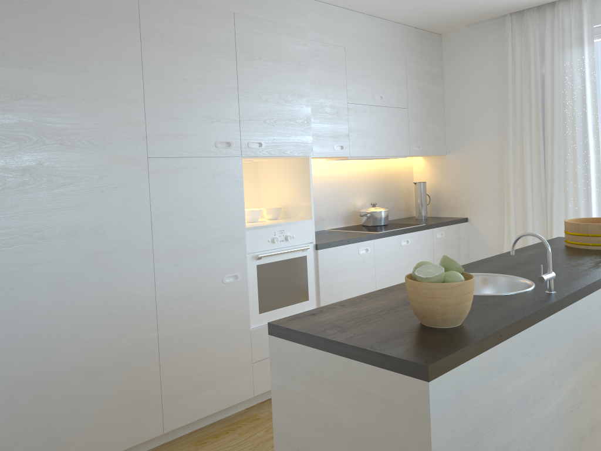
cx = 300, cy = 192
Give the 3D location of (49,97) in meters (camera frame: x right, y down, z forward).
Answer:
(-1.14, -0.43, 2.36)

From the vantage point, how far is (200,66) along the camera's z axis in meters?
2.91

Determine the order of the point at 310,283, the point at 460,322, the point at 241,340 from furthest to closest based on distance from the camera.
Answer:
the point at 310,283, the point at 241,340, the point at 460,322

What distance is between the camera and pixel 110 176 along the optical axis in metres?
2.55

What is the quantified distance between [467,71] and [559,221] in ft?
5.18

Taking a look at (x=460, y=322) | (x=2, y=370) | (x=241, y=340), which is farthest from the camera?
(x=241, y=340)

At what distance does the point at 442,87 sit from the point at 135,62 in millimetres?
3232

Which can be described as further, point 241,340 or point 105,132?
point 241,340

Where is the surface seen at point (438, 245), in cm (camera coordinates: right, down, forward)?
(120, 46, 454)

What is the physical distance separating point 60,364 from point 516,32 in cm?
416

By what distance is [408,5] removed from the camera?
4.05 metres

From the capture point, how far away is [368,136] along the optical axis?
166 inches

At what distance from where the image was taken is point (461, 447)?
133cm

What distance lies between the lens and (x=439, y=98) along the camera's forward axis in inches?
195

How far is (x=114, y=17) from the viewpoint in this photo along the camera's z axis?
2.57m

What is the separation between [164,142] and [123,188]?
33 centimetres

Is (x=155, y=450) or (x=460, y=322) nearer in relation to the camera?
(x=460, y=322)

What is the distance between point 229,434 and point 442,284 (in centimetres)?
195

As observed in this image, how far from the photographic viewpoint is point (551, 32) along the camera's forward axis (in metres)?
4.20

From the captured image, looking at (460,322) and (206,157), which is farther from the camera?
(206,157)

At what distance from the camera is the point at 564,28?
410 centimetres

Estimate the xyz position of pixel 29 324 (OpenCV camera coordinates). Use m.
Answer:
(-1.20, 0.58, 2.29)

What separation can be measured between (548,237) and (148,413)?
10.8 ft
